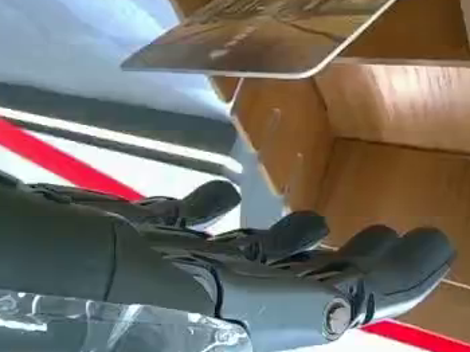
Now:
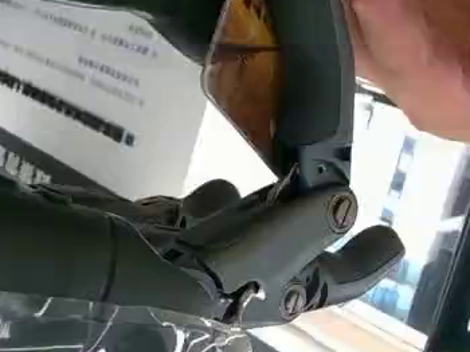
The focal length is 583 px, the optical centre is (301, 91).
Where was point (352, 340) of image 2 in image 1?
out of view
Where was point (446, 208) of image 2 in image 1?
out of view
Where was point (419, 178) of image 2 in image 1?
out of view
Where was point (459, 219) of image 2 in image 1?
out of view
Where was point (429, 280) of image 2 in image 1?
out of view
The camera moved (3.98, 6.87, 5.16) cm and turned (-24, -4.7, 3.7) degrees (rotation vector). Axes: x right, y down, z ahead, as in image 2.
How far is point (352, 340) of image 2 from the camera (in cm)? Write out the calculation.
In image 1: out of view, so can't triangulate
Estimated depth ≈ 344.0 cm
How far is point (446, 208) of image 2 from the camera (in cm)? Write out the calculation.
In image 1: out of view, so can't triangulate
Estimated depth ≈ 324.3 cm
